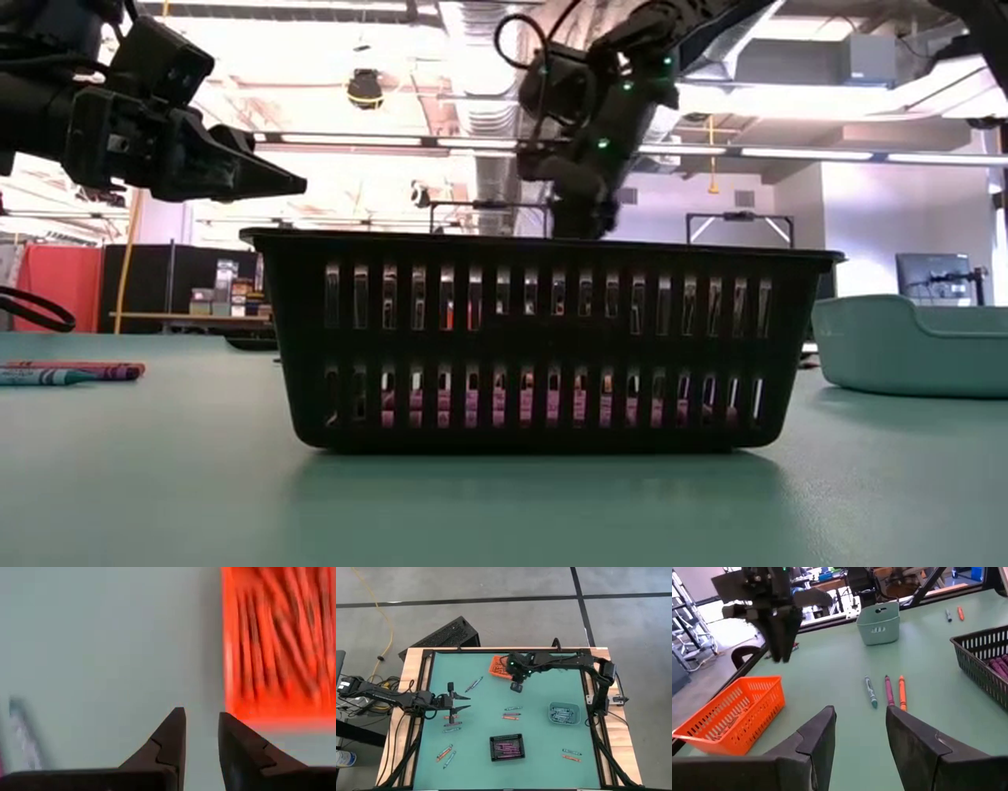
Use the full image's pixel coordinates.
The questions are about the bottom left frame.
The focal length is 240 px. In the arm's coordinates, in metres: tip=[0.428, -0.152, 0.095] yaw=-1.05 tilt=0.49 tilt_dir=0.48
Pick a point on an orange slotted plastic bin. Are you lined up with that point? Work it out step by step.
Orange slotted plastic bin: at (311, 635)
Spot straight below the gripper: (192, 718)
Gap right in the picture ≈ 0.100 m
Gap up in the picture ≈ 0.070 m
Picture right, in the arm's axes = (cos(yaw), sin(yaw)) = (cos(-1.05), sin(-1.05)) = (0.498, -0.867)
Picture up, in the arm's axes = (-sin(yaw), cos(yaw)) = (0.867, 0.498)
Move = gap right × picture right + gap up × picture up = 0.100 × (0.498, -0.867) + 0.070 × (0.867, 0.498) = (0.110, -0.052) m
New position = tip + move = (0.428, -0.152) + (0.110, -0.052) = (0.538, -0.204) m
Distance to move = √(0.110² + (-0.052)²) = 0.122 m
Lined up (within 0.02 m)? 0.122 ≥ 0.02, so no
